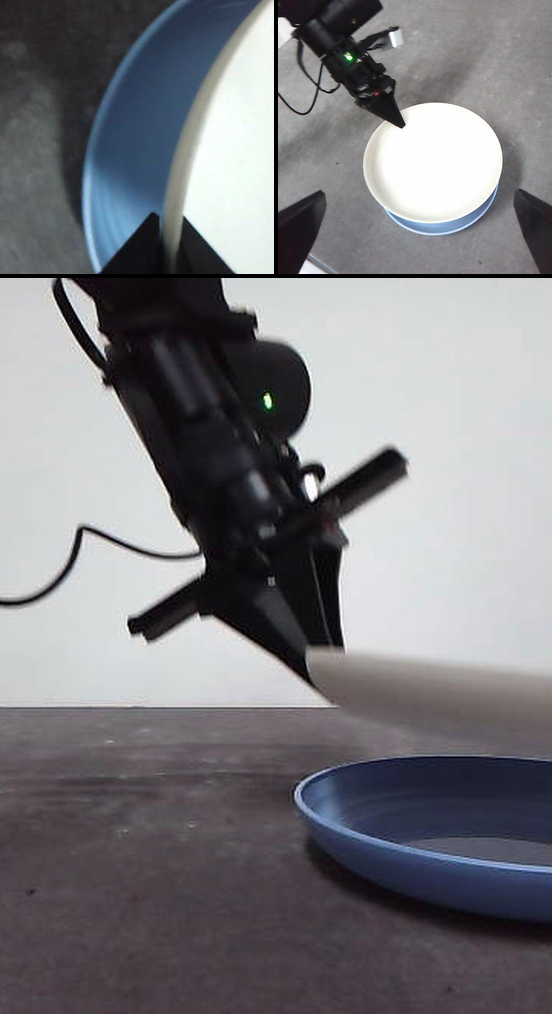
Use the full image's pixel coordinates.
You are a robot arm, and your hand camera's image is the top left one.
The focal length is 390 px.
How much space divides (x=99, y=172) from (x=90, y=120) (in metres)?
0.025

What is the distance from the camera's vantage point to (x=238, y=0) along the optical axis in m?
0.194

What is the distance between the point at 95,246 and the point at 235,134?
3.77 inches

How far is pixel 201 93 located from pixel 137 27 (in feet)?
0.327

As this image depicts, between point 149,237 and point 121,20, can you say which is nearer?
point 149,237

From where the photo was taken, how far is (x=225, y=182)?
129 millimetres

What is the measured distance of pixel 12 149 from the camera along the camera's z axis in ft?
0.569

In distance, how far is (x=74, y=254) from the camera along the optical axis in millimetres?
197

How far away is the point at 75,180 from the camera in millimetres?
189

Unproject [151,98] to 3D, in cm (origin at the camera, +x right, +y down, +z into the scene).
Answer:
(0.7, -1.9, 19.1)

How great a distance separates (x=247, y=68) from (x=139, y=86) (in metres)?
0.074

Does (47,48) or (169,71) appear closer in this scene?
(47,48)

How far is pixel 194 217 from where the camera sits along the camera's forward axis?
12.3cm

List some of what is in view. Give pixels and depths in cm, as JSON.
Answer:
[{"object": "blue plate", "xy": [135, 148], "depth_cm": 19.3}]

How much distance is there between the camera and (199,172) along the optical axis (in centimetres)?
12.1

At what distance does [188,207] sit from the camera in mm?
120

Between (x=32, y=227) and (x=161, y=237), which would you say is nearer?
(x=161, y=237)

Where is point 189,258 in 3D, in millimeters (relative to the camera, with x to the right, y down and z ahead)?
(12, 29, 92)
